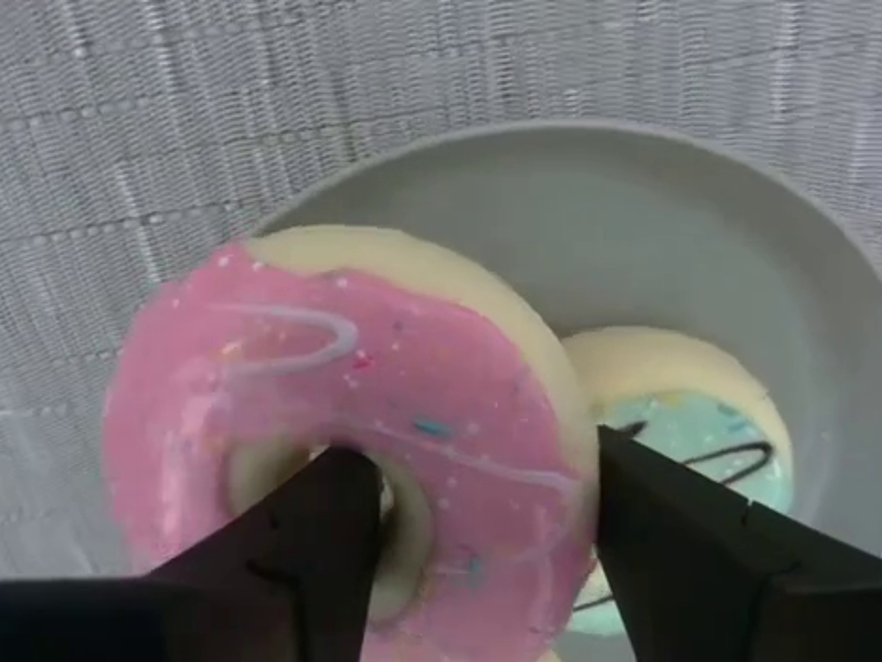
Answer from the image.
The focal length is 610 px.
Suppose both were swapped for identical balls at the same spots. Which ball would appear larger, the green-white donut near column 686, row 444 or the pink donut near column 357, row 408?

the pink donut

Mirror this picture across its horizontal midline: is the green-white donut near column 686, row 444 now left or right of centre?

right

Rotate the picture 90 degrees clockwise. Does the pink donut near column 357, row 408 end up below or above the green-white donut near column 686, row 444?

above

Suppose one were moved onto the camera's line of sight to the other, both keeping their distances. Which of the pink donut near column 357, row 408 or the green-white donut near column 686, row 444 would be blocked?

the green-white donut

